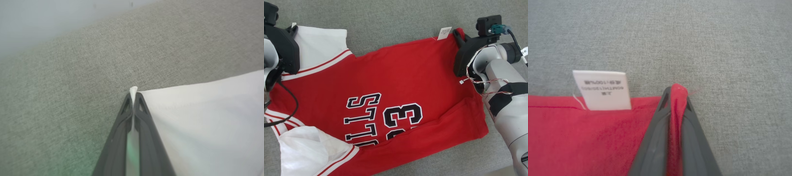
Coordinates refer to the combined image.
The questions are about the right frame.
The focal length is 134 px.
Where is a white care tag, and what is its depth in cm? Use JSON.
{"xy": [601, 90], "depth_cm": 7.7}
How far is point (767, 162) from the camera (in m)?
0.09
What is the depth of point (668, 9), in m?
0.15
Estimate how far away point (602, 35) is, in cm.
12.7
